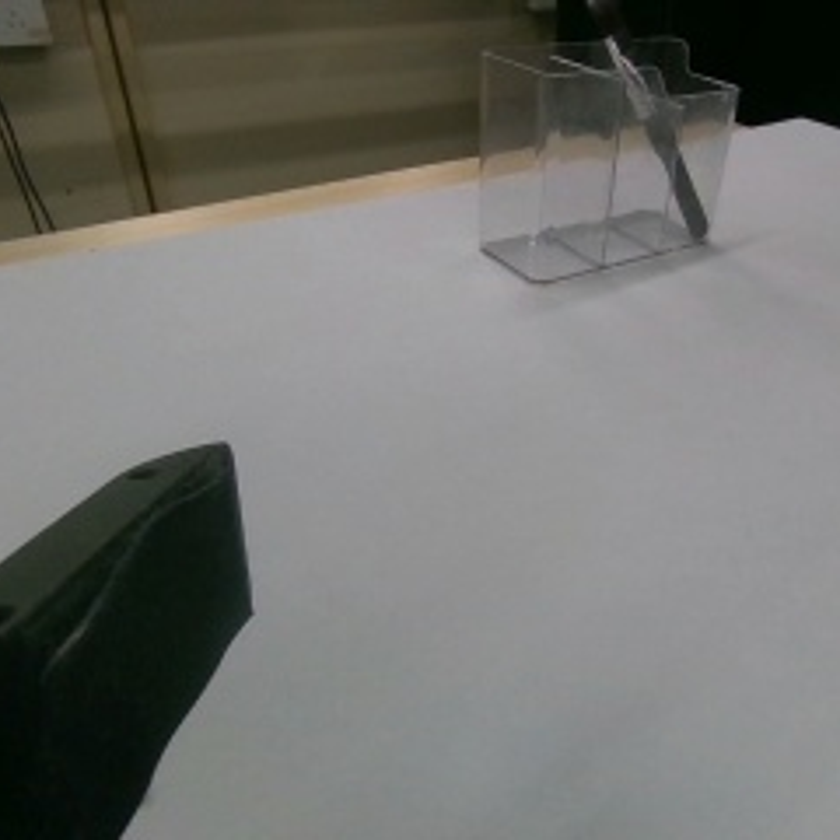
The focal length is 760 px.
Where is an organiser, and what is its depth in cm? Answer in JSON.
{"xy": [607, 131], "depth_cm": 35.5}
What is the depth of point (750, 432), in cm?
29.0
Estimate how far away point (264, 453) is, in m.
0.264
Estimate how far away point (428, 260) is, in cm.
40.1
